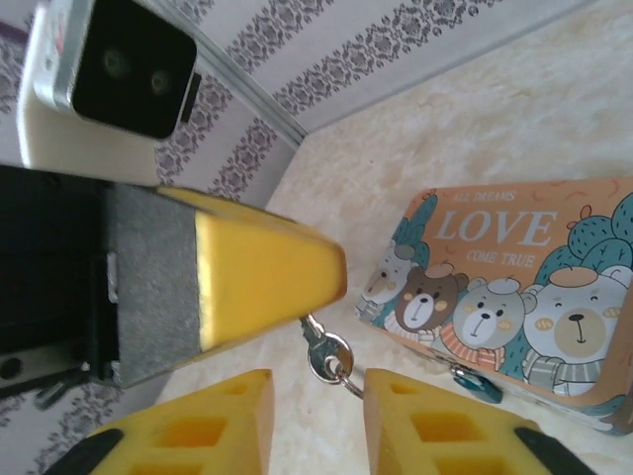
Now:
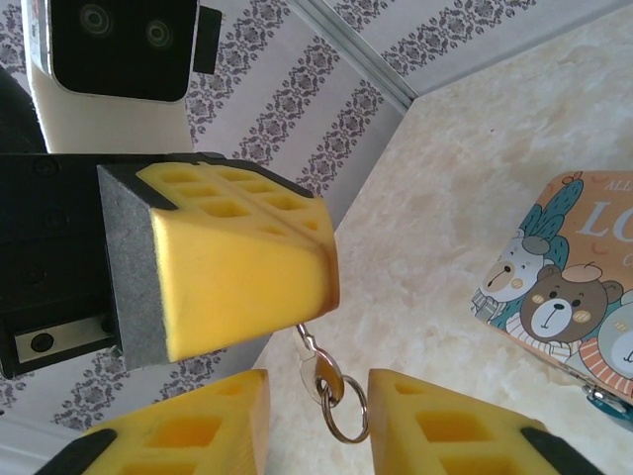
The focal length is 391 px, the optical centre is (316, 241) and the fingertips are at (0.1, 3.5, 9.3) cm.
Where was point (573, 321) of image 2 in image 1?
[434, 310]
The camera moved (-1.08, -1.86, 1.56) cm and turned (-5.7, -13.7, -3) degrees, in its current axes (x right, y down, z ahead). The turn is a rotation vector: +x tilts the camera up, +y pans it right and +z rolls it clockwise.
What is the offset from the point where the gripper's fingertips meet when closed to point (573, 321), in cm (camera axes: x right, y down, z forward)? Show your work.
Match in image 1: (434, 310)
Lens distortion: small
Without the rotation = (434, 310) rotated by (5.7, 13.7, 3) degrees = (540, 285)
Disparity in y = 285 - 321 = -36 px
Pixels from centre = 285 - 241 = 44 px
Depth = (focal length * move down - pixels from centre * move ahead) / disparity = (391 * (-1.86) - 44 * 1.56) / (-36) = (-727.26 - 68.64) / (-36) = -795.9 / (-36) = 22.1 cm
Right of the camera ≈ 14.7 cm
Down from the camera ≈ 4.6 cm
Offset = (right, down, depth) - fingertips = (14.7, 4.6, 22.1) - (0.1, 3.5, 9.3) = (14.6, 1.1, 12.8) cm
Is that point where the fingertips would close? no
